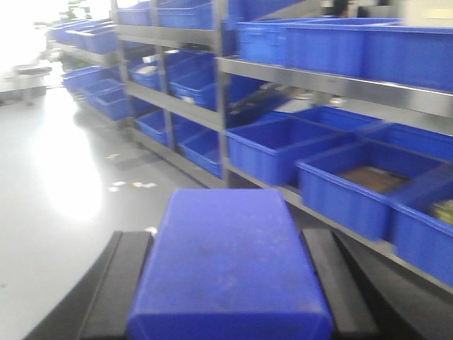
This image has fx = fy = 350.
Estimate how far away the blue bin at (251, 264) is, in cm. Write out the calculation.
Physical size ~ 4.3 cm
Edges: (145, 264), (312, 264)
Size in the image = 312 - 145 = 167 px
Depth = focal length * physical size / size in the image = 350 * 4.3 / 167 = 9.0 cm
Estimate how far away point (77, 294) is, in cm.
8.4
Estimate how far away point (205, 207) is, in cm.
11.8
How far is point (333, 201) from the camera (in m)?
1.210
